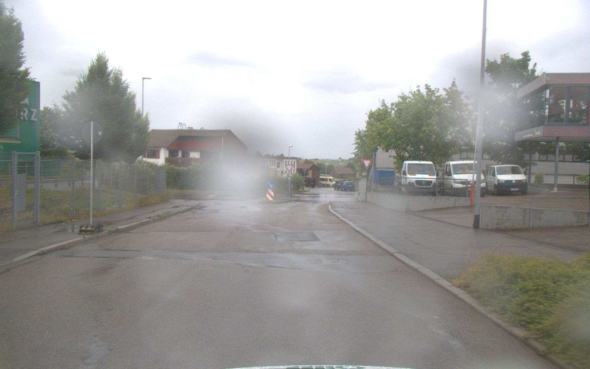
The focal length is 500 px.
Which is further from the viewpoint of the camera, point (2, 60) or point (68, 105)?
point (68, 105)

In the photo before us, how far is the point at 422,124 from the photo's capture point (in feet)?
121

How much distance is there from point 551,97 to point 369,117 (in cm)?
1393

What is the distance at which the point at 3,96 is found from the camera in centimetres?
1758

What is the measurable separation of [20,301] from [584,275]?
274 inches

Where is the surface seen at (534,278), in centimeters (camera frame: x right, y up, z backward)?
(280, -110, -591)

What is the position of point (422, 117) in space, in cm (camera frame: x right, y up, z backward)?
(914, 455, -3688)

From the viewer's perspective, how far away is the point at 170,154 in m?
74.8

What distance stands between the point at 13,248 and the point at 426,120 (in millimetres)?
31241

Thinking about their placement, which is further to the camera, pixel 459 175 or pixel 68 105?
pixel 459 175

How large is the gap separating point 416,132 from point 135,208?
21553mm

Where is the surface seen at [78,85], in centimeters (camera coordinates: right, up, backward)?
(-1167, 480, -2613)

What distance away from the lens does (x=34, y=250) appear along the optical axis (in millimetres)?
10476

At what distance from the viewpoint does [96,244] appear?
40.6 ft

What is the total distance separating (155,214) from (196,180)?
44510 millimetres

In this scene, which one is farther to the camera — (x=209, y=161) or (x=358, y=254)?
(x=209, y=161)

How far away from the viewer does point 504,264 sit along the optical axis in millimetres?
7237

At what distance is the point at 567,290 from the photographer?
5.21m

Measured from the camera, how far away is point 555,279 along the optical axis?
18.4ft

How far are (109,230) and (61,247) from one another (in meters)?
3.13

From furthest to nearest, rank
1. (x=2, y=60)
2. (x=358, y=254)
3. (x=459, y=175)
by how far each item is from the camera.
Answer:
(x=459, y=175) → (x=2, y=60) → (x=358, y=254)

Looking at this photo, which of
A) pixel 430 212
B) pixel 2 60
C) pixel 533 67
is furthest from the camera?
pixel 533 67

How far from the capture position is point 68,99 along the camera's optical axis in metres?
26.3
